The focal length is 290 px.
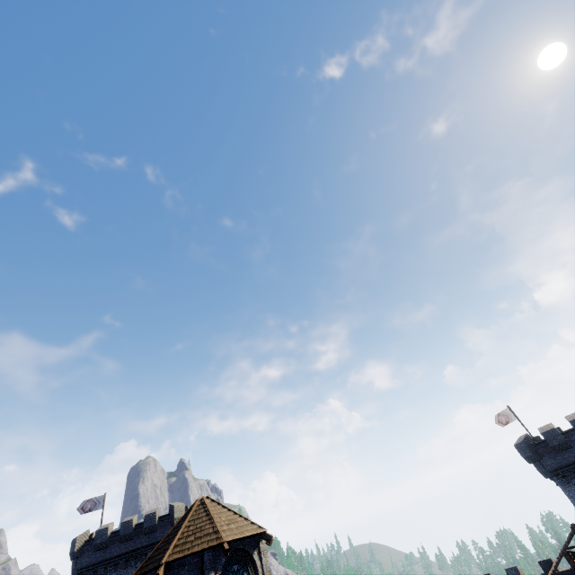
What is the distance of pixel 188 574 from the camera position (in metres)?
11.5

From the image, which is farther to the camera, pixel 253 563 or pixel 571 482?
pixel 571 482

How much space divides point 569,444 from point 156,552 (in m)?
34.3

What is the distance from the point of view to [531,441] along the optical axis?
28.3 m

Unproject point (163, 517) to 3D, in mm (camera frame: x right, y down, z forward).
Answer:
(-14202, 26199, 32812)

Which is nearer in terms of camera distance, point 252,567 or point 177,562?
point 177,562

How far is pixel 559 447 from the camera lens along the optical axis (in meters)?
26.5

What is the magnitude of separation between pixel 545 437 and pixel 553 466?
2412 millimetres

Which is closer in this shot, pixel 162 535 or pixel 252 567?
pixel 252 567

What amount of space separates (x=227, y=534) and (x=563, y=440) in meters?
31.4

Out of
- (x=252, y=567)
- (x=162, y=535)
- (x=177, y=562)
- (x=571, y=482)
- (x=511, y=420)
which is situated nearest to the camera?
(x=177, y=562)

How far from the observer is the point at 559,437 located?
26656 millimetres

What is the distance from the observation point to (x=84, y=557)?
30422mm

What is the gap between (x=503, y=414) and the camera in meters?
35.3

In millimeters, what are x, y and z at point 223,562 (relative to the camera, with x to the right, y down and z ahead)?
(-2704, 11591, 12102)

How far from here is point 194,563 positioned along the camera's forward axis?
460 inches

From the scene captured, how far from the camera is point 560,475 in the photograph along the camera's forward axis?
86.8 feet

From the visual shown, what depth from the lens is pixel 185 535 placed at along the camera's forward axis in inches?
503

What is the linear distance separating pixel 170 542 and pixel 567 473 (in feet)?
112

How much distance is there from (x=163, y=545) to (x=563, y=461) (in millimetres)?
33908

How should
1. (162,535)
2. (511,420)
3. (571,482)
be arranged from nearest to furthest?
1. (571,482)
2. (162,535)
3. (511,420)

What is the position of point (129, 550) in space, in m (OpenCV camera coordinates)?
(-16.88, 28.14, 30.78)

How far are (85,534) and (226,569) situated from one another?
104 feet
